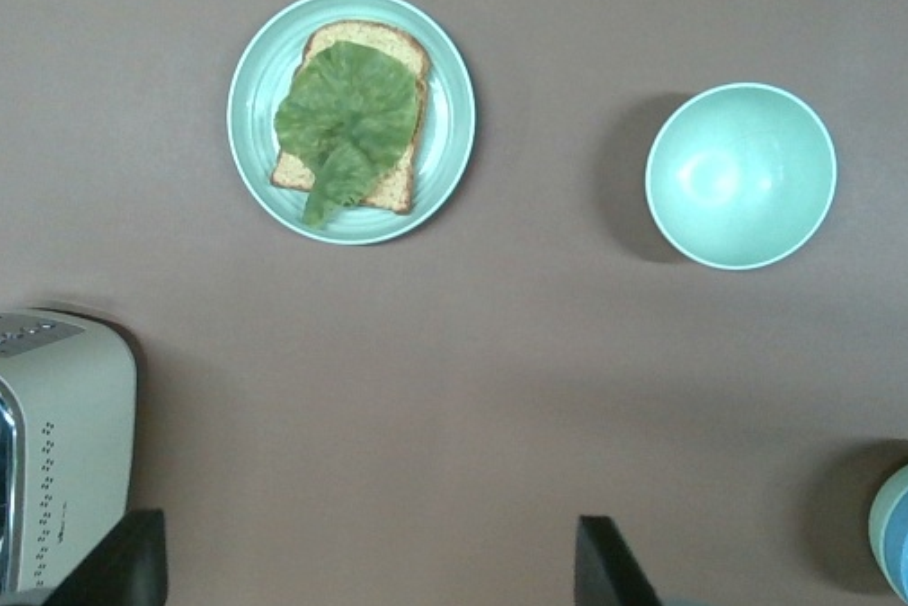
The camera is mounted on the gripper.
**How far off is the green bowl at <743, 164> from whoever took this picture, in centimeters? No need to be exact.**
around 55 centimeters

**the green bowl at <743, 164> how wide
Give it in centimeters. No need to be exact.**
around 13 centimeters

